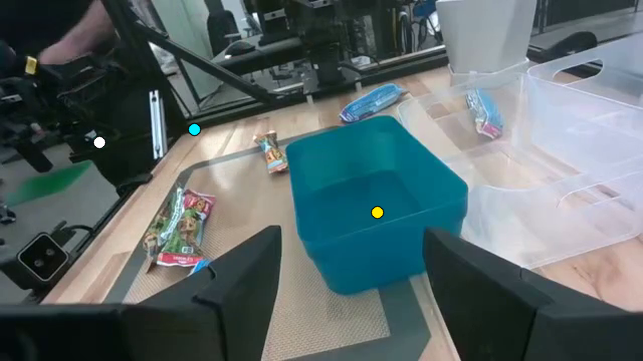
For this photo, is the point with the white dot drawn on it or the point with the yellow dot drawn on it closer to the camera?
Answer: point with the yellow dot drawn on it
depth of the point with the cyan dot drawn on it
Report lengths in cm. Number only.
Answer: 75.5
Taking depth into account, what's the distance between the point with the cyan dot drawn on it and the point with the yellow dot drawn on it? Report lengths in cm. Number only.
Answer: 56.5
